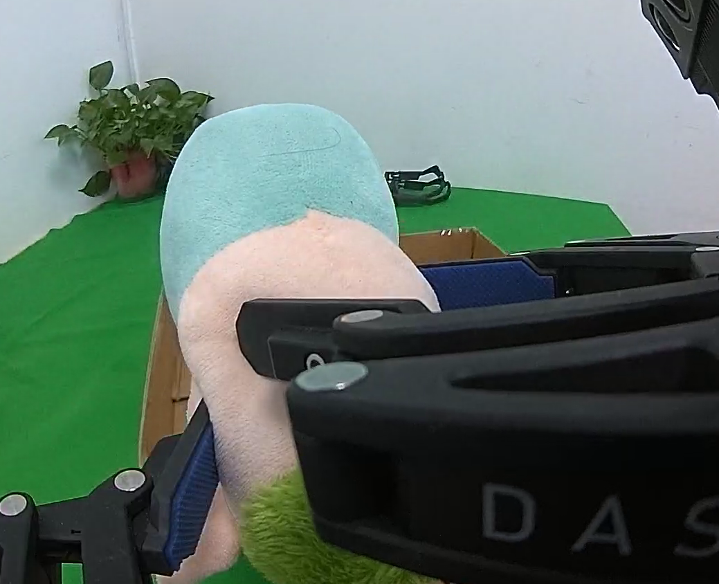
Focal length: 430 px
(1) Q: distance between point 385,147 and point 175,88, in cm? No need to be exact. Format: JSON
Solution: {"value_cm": 62}
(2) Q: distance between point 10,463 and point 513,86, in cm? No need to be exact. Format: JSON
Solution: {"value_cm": 119}
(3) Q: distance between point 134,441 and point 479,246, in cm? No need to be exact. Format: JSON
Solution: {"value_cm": 54}
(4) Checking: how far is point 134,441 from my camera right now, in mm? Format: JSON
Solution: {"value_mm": 412}
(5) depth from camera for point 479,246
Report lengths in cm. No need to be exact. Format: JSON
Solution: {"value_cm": 63}
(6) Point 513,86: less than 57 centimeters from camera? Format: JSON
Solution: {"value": false}
